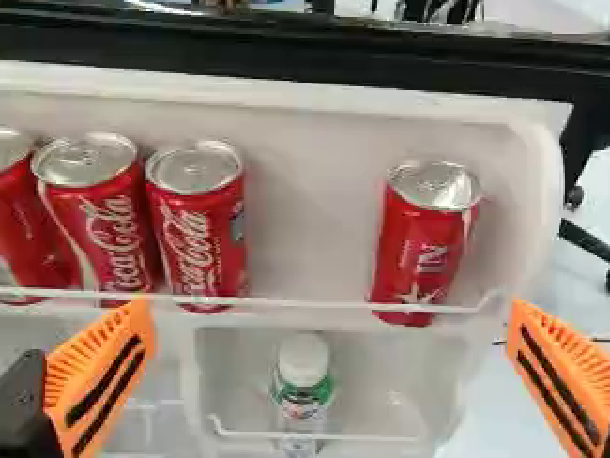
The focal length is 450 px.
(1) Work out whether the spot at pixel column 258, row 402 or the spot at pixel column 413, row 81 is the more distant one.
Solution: The spot at pixel column 258, row 402
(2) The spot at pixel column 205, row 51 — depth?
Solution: 246 mm
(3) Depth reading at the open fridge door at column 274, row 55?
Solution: 246 mm
